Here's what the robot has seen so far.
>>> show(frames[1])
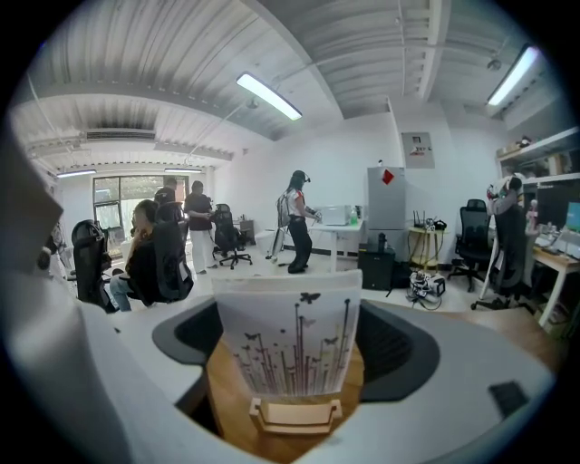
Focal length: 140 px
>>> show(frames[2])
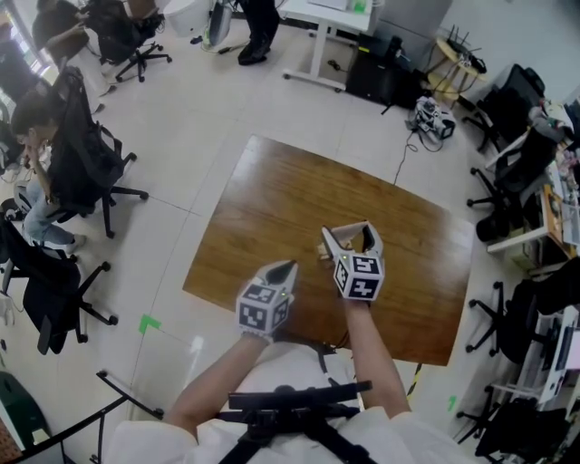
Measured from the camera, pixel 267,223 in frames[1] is 3.5 m away.
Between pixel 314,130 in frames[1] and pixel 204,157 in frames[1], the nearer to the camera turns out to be pixel 314,130 in frames[1].
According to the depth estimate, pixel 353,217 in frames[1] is 1.6 m from the camera.
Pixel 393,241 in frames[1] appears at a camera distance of 1.7 m.
